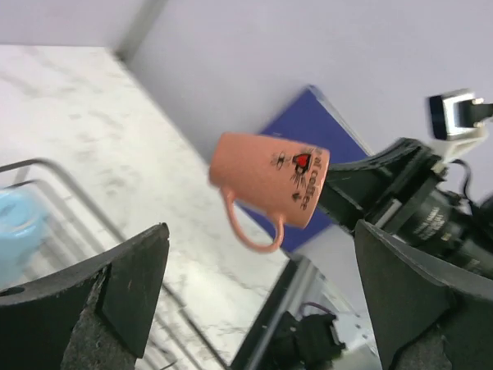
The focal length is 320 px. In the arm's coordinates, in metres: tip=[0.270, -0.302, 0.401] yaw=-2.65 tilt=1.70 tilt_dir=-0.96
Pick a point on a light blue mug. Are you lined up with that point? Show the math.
Light blue mug: pixel (22, 214)
Where the gripper would land if lowered straight down: below the picture
Gap right in the picture: about -0.112 m
Gap up in the picture: about 0.127 m
Picture right, in the arm's axes = (cos(yaw), sin(yaw)) = (cos(-2.65), sin(-2.65)) = (-0.882, -0.472)
Picture up, in the arm's axes = (-sin(yaw), cos(yaw)) = (0.472, -0.882)
Move = gap right * picture right + gap up * picture up = -0.112 * (-0.882, -0.472) + 0.127 * (0.472, -0.882) = (0.159, -0.059) m
Goal = tip + move = (0.270, -0.302) + (0.159, -0.059) = (0.429, -0.361) m
Length of the move = sqrt(0.159^2 + (-0.059)^2) = 0.170 m
Lined up (within 0.02 m)? 0.170 >= 0.02, so no
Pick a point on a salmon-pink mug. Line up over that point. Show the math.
Salmon-pink mug: pixel (273, 175)
Where the gripper would land if lowered straight down: below the picture
Gap right in the picture: about 0.030 m
Gap up in the picture: about 0.090 m
Picture right, in the arm's axes = (cos(yaw), sin(yaw)) = (cos(-2.65), sin(-2.65)) = (-0.882, -0.472)
Picture up, in the arm's axes = (-sin(yaw), cos(yaw)) = (0.472, -0.882)
Move = gap right * picture right + gap up * picture up = 0.030 * (-0.882, -0.472) + 0.090 * (0.472, -0.882) = (0.016, -0.094) m
Goal = tip + move = (0.270, -0.302) + (0.016, -0.094) = (0.286, -0.396) m
Length of the move = sqrt(0.016^2 + (-0.094)^2) = 0.095 m
Lined up to begin with (within 0.02 m)? 0.095 >= 0.02, so no
